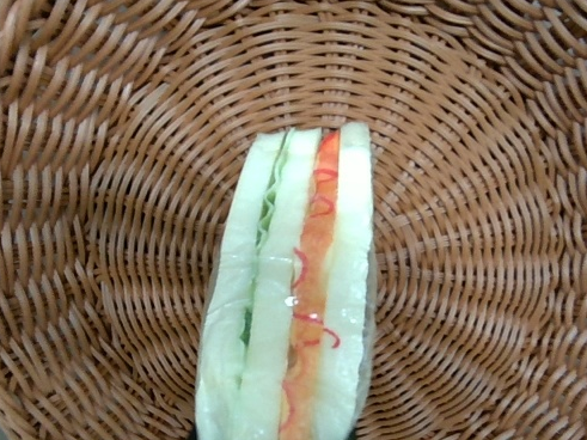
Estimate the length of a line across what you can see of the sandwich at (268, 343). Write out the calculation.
Real span ~ 5.2 cm
Edge pixels: (202, 339), (371, 351)
Span in the image = sqrt((371 - 202)**2 + (351 - 339)**2) = 169 px
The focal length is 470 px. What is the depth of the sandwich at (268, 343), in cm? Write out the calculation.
Distance = focal length * real span / span in the image = 470 * 5.2 / 169 = 14.5 cm
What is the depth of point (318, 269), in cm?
14.6
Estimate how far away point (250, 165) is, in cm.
17.0
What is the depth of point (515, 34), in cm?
17.3
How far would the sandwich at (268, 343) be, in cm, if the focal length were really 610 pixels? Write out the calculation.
Distance = focal length * real span / span in the image = 610 * 5.2 / 169 = 18.8 cm
